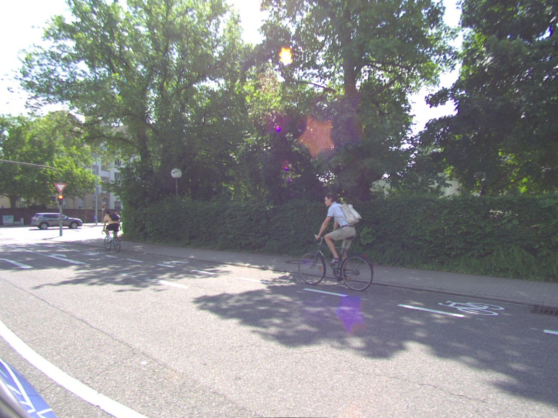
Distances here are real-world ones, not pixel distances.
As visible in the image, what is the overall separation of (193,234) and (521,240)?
12.9 meters

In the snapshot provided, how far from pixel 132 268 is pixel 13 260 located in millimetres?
5667

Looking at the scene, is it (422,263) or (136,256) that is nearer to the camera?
(422,263)

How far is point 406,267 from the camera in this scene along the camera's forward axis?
9270 mm

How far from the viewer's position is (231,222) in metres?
14.4

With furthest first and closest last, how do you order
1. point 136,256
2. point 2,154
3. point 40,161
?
point 40,161
point 2,154
point 136,256

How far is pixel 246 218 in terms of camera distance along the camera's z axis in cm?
1370

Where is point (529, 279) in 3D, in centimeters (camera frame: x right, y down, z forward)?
(545, 149, 736)

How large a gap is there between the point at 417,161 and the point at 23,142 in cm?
5907

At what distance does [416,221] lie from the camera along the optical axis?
927 centimetres

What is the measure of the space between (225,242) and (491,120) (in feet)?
34.3

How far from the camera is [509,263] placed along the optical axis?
7.71 m

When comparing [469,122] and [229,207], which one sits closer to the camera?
[469,122]

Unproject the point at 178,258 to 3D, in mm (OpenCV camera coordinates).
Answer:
(-3724, 1800, 13029)

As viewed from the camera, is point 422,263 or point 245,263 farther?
point 245,263

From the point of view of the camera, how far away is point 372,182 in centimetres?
1147

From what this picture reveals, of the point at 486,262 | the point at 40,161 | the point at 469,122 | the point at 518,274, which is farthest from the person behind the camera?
the point at 40,161

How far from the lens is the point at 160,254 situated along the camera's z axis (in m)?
14.3

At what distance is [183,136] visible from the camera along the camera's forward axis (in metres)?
17.4

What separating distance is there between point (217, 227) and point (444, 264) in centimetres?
937

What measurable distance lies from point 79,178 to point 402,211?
57510 mm

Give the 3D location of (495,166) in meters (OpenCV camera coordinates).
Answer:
(6.74, -1.29, 10.60)

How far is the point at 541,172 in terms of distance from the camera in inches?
446
